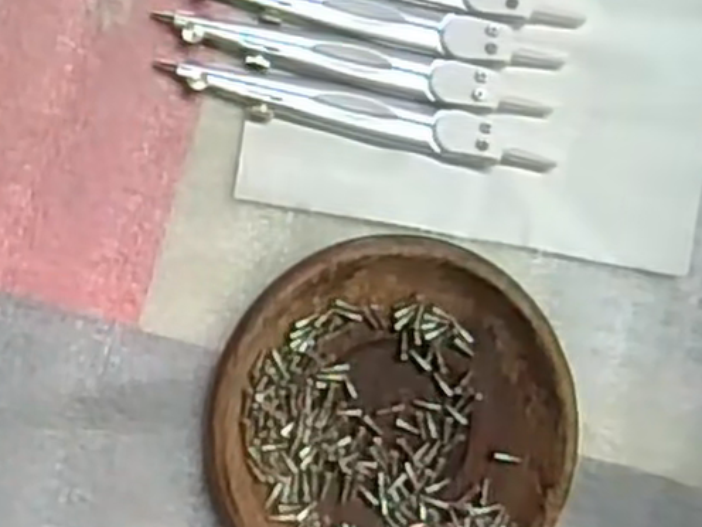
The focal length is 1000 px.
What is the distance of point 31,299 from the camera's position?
0.300 metres

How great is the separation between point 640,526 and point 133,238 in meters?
0.189

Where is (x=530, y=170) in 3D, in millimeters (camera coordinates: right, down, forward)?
(58, -31, 340)

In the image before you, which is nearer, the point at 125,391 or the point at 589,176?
the point at 125,391

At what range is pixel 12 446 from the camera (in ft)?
0.956

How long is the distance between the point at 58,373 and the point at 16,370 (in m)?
0.013

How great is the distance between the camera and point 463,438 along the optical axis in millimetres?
325

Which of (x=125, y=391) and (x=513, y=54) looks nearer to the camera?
(x=125, y=391)

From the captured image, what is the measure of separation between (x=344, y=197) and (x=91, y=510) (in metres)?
0.125

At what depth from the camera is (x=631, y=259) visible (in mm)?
345

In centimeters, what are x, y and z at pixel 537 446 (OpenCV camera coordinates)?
(5.7, 5.7, 32.3)

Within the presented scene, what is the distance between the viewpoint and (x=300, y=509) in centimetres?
31.2

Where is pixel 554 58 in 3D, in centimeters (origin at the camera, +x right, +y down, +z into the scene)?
(6.6, -6.8, 34.0)

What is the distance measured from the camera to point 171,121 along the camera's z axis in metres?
0.318

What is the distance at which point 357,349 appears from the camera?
317 mm

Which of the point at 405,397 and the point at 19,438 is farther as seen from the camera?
the point at 405,397

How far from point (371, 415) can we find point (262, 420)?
36mm

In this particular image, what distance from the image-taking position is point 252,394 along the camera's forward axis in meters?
0.305

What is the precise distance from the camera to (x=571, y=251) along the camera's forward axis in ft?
1.118

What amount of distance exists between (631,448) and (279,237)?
0.134 metres

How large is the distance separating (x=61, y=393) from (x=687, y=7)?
240 mm
